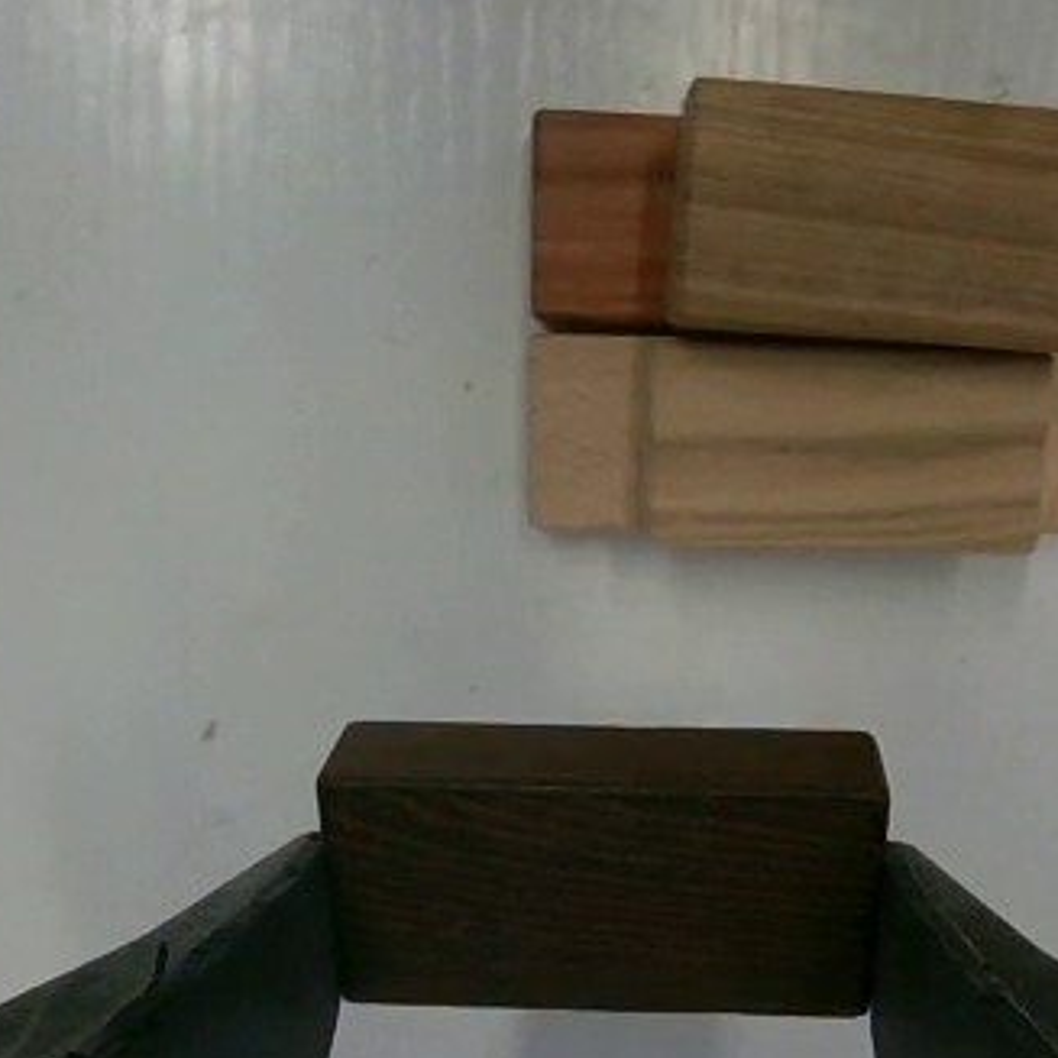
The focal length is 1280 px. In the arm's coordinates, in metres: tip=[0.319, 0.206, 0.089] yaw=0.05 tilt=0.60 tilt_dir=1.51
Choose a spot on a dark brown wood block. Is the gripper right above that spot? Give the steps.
Dark brown wood block: pixel (593, 868)
Spot straight below the gripper: (604, 866)
Error right in the image ≈ -0.002 m
Error up in the image ≈ 0.006 m
Image right, in the arm's axes = (cos(yaw), sin(yaw)) = (cos(0.05), sin(0.05)) = (0.999, 0.050)
Image up, in the arm's axes = (-sin(yaw), cos(yaw)) = (-0.050, 0.999)
Move = error right × image right + error up × image up = -0.002 × (0.999, 0.050) + 0.006 × (-0.050, 0.999) = (-0.002, 0.006) m
Goal = tip + move = (0.319, 0.206) + (-0.002, 0.006) = (0.317, 0.212) m
Distance to move = √((-0.002)² + 0.006²) = 0.006 m
Lined up (within 0.02 m)? 0.006 < 0.02, so yes
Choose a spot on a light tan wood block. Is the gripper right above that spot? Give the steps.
Light tan wood block: pixel (836, 211)
Spot straight below the gripper: (604, 866)
Error right in the image ≈ 0.031 m
Error up in the image ≈ 0.076 m
Image right, in the arm's axes = (cos(yaw), sin(yaw)) = (cos(0.05), sin(0.05)) = (0.999, 0.050)
Image up, in the arm's axes = (-sin(yaw), cos(yaw)) = (-0.050, 0.999)
Move = error right × image right + error up × image up = 0.031 × (0.999, 0.050) + 0.076 × (-0.050, 0.999) = (0.027, 0.077) m
Goal = tip + move = (0.319, 0.206) + (0.027, 0.077) = (0.346, 0.283) m
Distance to move = √(0.027² + 0.077²) = 0.082 m
Lined up (within 0.02 m)? 0.082 ≥ 0.02, so no
